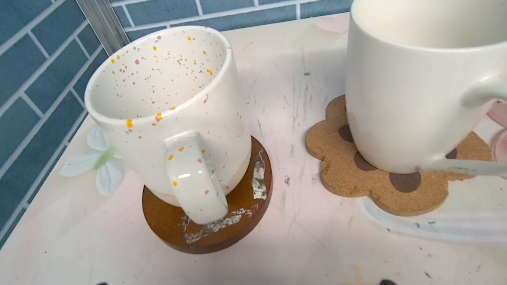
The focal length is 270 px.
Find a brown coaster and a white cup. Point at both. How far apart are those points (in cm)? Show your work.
Brown coaster: pixel (408, 195), depth ~ 18.3 cm
White cup: pixel (186, 143), depth ~ 12.4 cm
Gap in the image plane ~ 14.5 cm
Depth gap = 18.3 - 12.4 = 5.9 cm
Distance = sqrt(gap in the image plane**2 + depth gap**2) = sqrt(14.5**2 + 5.9**2) = 15.7 cm
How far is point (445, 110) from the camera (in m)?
0.130
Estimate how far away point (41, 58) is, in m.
0.350
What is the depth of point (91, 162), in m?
0.273
